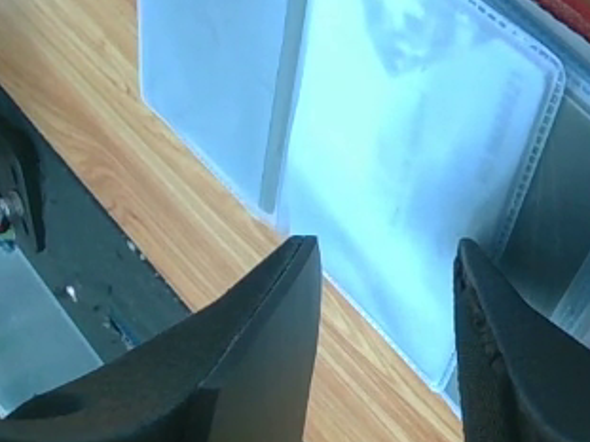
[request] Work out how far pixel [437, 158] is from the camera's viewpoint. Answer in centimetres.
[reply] 14.6 cm.
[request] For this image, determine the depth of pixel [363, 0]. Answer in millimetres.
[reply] 144 mm.
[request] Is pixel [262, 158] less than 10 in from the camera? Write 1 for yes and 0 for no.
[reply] 1
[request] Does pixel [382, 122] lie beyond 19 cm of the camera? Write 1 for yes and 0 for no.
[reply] 0
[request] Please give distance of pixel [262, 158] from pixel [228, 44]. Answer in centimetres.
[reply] 2.8 cm.
